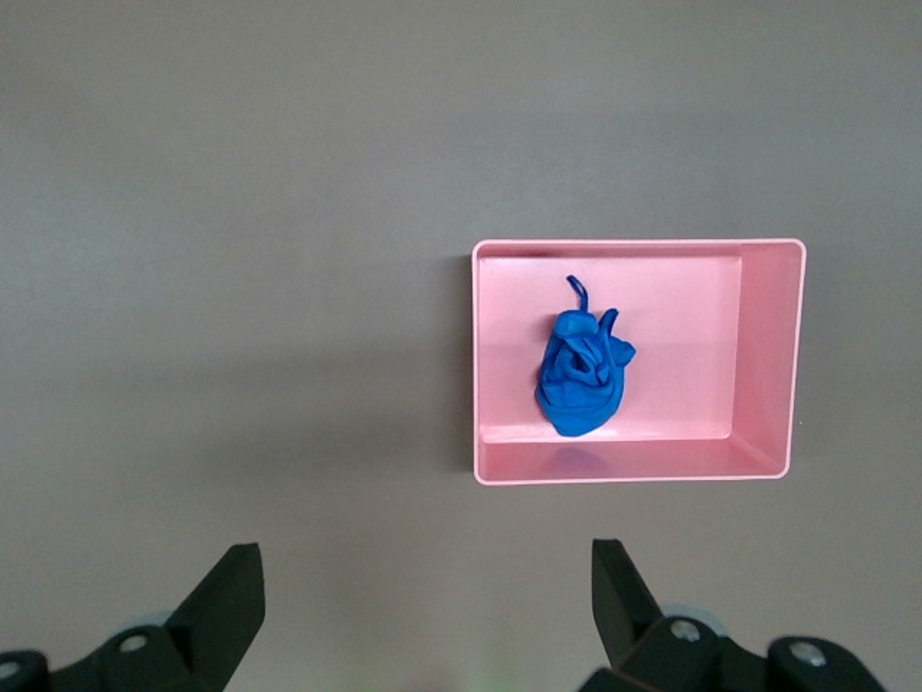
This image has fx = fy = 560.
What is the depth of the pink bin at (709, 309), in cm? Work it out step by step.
Actual size ~ 33.3 cm
Edge pixels: (474, 362), (796, 360)
Apparent size = sqrt((796 - 474)**2 + (362 - 360)**2) = 322 px
Distance from the camera = focal length * actual size / apparent size = 560 * 33.3 / 322 = 57.9 cm
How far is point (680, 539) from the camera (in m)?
0.679
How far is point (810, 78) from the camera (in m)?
0.597
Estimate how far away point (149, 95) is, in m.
0.588
